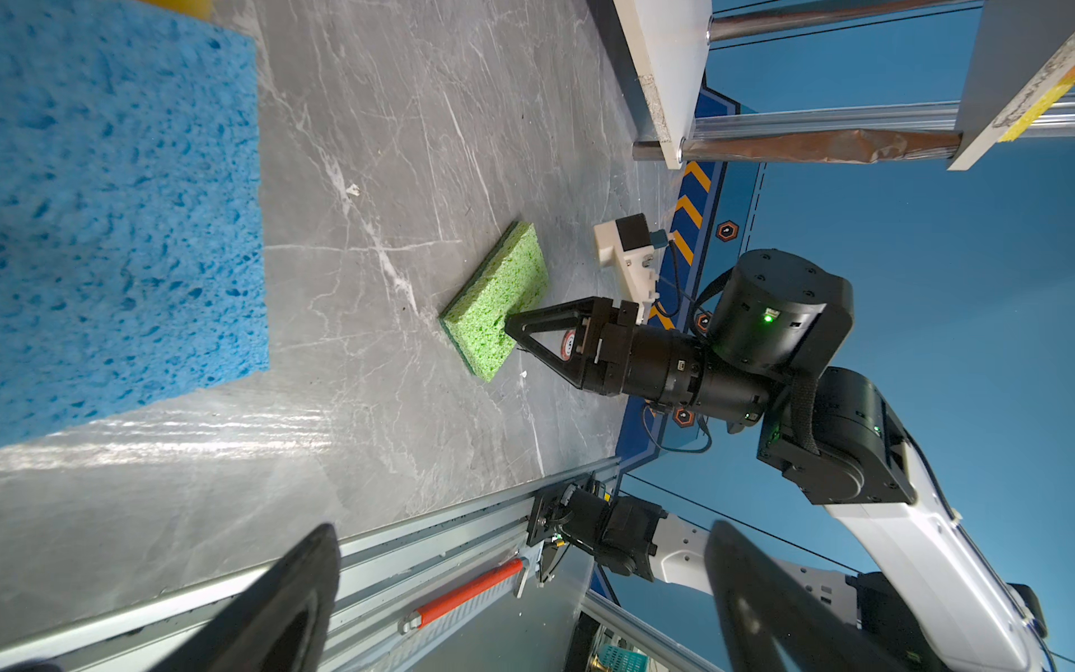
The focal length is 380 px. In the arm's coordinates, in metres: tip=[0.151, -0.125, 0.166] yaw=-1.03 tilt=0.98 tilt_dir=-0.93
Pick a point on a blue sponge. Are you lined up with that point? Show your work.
Blue sponge: pixel (132, 274)
Where the gripper would land if it went straight down: (253, 381)
Gap right in the image ≈ -0.028 m
Gap up in the image ≈ 0.053 m
Image right, in the arm's axes = (cos(yaw), sin(yaw)) = (cos(-1.03), sin(-1.03)) = (0.515, -0.857)
Image up, in the arm's axes = (-sin(yaw), cos(yaw)) = (0.857, 0.515)
Move = gap right * image right + gap up * image up = -0.028 * (0.515, -0.857) + 0.053 * (0.857, 0.515) = (0.031, 0.051) m
Target = tip + move = (0.151, -0.125) + (0.031, 0.051) = (0.182, -0.074) m
Length of the move = sqrt(0.031^2 + 0.051^2) = 0.060 m
Lined up (within 0.02 m)? 0.060 >= 0.02, so no
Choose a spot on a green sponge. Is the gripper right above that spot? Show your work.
Green sponge: pixel (505, 288)
Where the gripper would land if it went straight down: (253, 381)
Gap right in the image ≈ 0.186 m
Gap up in the image ≈ -0.005 m (as if seen from straight overhead; perspective puts the point's pixel above the landing spot)
Image right, in the arm's axes = (cos(yaw), sin(yaw)) = (cos(-1.03), sin(-1.03)) = (0.515, -0.857)
Image up, in the arm's axes = (-sin(yaw), cos(yaw)) = (0.857, 0.515)
Move = gap right * image right + gap up * image up = 0.186 * (0.515, -0.857) + (-0.005) * (0.857, 0.515) = (0.092, -0.162) m
Target = tip + move = (0.151, -0.125) + (0.092, -0.162) = (0.243, -0.287) m
Length of the move = sqrt(0.092^2 + (-0.162)^2) = 0.186 m
Lined up (within 0.02 m)? 0.186 >= 0.02, so no
